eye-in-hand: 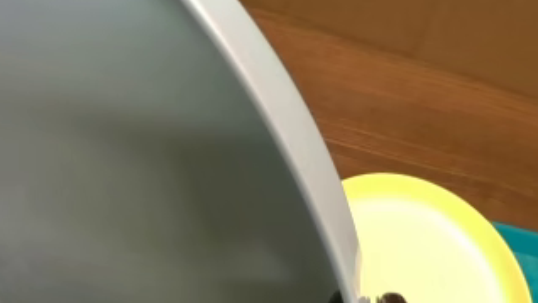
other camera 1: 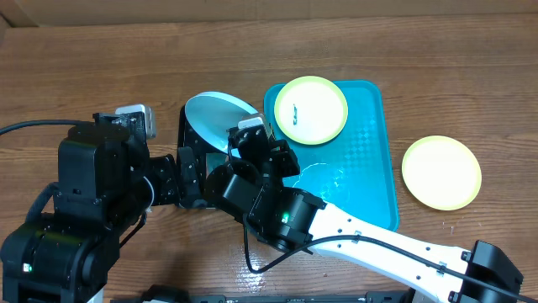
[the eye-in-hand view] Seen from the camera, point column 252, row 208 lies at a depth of 4 inches.
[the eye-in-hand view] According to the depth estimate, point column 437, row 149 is 20 inches from the camera.
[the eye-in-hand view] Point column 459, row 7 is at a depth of 21 inches.
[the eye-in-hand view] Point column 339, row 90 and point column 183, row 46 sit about 17 inches from each other.
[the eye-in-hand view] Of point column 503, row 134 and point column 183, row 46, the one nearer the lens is point column 183, row 46.
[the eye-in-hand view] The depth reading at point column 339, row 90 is 20 inches.
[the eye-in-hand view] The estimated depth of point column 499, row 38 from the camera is 21 inches.
